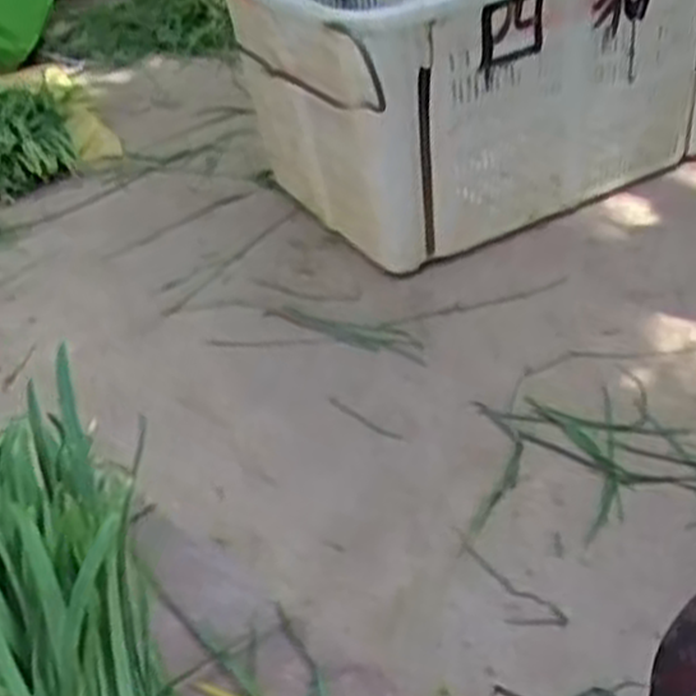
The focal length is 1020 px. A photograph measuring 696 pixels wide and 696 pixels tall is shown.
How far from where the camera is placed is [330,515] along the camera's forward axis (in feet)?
3.433

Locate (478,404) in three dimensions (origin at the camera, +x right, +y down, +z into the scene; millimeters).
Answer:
(149, 64, 1152)

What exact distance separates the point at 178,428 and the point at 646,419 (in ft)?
1.699

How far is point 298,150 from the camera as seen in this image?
4.343 feet

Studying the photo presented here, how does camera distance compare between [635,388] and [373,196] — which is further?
[373,196]

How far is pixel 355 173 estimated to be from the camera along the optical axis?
49.48 inches

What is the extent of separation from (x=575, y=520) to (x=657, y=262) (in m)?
0.502

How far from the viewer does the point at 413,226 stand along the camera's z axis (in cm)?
126.9

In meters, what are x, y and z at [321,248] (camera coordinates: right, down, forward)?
(-0.036, -0.137, 1.422)

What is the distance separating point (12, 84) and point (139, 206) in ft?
1.313

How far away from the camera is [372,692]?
1.963ft

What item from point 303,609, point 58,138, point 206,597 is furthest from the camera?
point 58,138

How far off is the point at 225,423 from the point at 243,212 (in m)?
0.463

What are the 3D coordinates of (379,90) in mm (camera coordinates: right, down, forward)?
(35, -272, 1091)

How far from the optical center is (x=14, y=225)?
1.549 metres

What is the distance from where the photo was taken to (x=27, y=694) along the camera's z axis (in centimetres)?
31.6

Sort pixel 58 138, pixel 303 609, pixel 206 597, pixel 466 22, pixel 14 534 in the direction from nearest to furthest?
pixel 14 534 < pixel 206 597 < pixel 303 609 < pixel 466 22 < pixel 58 138

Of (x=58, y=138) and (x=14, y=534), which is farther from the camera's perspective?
(x=58, y=138)

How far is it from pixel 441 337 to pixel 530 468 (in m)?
0.247

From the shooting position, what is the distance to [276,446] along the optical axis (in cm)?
112.7

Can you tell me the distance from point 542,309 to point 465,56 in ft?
1.115

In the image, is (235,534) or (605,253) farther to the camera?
(605,253)

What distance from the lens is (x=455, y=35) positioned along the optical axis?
1085 mm
